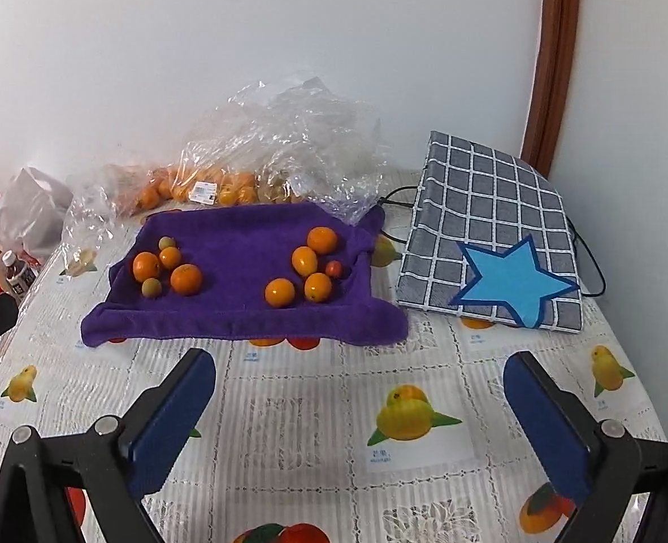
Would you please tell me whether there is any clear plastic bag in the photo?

Yes, there is a clear plastic bag near the wall.

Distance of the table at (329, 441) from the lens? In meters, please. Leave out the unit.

0.289

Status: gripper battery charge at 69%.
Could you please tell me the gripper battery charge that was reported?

69%

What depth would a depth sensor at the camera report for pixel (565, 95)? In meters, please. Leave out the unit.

0.487

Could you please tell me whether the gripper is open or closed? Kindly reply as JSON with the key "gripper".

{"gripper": "open"}

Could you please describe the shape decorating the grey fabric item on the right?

A blue star

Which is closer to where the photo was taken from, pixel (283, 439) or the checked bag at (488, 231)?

pixel (283, 439)

